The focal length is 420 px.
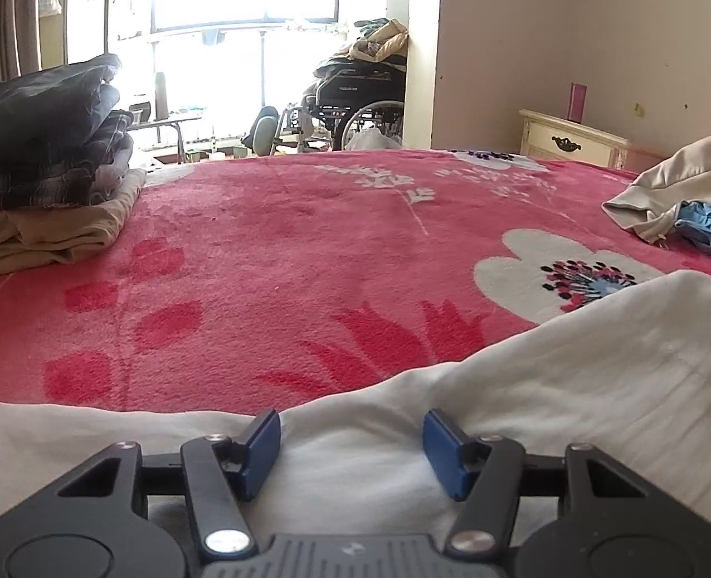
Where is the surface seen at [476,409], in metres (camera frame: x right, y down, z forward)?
(0.049, 0.049, 0.160)

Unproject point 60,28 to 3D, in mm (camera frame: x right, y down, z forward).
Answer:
(-1233, -1141, 1169)

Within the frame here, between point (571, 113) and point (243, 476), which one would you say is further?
point (571, 113)

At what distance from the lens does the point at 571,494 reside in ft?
0.219

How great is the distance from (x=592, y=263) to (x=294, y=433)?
326 millimetres

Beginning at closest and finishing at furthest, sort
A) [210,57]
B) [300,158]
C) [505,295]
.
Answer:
[505,295] → [300,158] → [210,57]

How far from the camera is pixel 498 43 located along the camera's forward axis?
1536 millimetres

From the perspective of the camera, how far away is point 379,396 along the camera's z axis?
0.158 metres

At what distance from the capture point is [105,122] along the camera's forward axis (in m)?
0.341

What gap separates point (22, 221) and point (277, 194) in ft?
0.893

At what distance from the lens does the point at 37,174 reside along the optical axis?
10.64 inches

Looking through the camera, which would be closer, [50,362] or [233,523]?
[233,523]

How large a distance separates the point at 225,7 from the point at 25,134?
325.7 centimetres

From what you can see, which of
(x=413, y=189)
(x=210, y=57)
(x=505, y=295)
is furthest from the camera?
(x=210, y=57)

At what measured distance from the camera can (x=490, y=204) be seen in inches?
18.46

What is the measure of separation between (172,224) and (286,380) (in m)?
0.252

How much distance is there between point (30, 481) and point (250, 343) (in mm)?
138

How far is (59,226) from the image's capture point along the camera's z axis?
0.949 feet

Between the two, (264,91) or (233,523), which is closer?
(233,523)

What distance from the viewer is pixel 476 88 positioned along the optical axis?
1.620 meters

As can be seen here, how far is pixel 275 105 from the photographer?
3.102 metres

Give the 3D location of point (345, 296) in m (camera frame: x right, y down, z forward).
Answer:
(-0.006, 0.005, 0.273)

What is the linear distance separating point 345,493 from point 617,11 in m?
2.181
